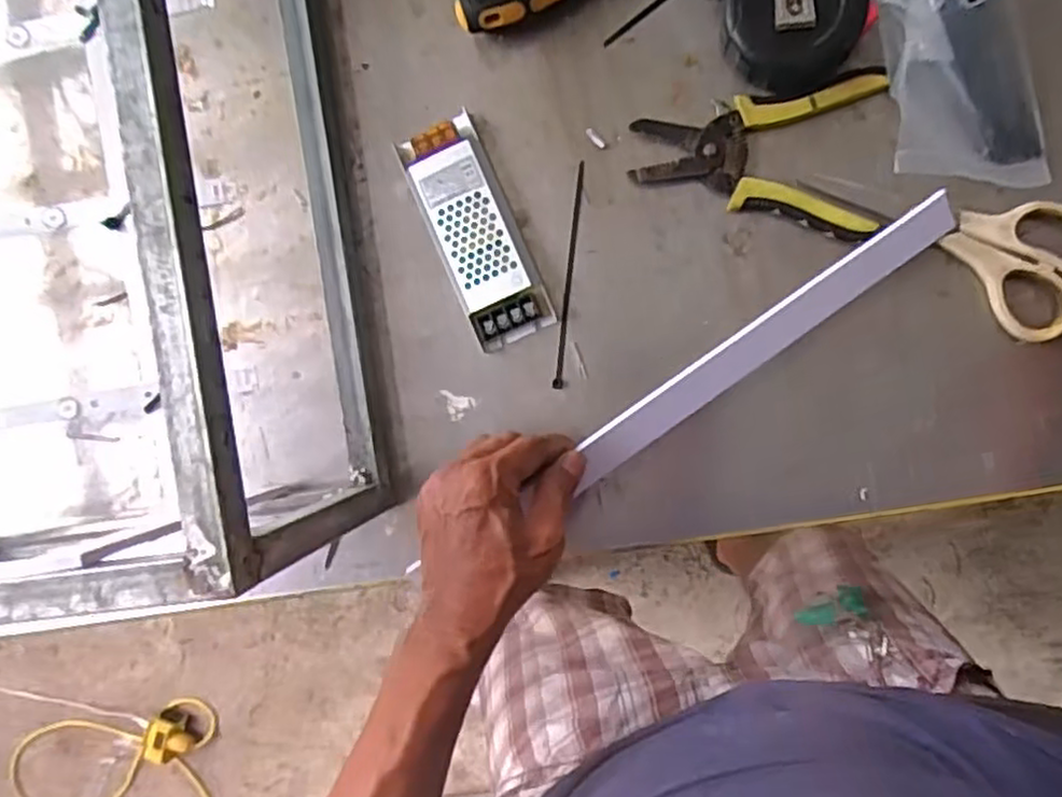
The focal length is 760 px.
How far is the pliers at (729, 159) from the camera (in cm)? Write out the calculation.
Edge pixels: (627, 175), (885, 74)
True span across the line of sight ~ 17.1 cm
Apparent span = sqrt((885 - 627)**2 + (175 - 74)**2) = 277 px
Distance from the camera = focal length * true span / apparent span = 760 * 17.1 / 277 = 46.9 cm
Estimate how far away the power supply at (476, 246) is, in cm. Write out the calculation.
Edge pixels: (428, 128), (521, 339)
True span across the line of sight ~ 14.9 cm
Apparent span = sqrt((521 - 428)**2 + (339 - 128)**2) = 231 px
Distance from the camera = focal length * true span / apparent span = 760 * 14.9 / 231 = 49.0 cm
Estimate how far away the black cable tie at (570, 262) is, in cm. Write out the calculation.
Edge pixels: (584, 162), (558, 389)
True span across the line of sight ~ 14.9 cm
Apparent span = sqrt((584 - 558)**2 + (389 - 162)**2) = 228 px
Distance from the camera = focal length * true span / apparent span = 760 * 14.9 / 228 = 49.7 cm
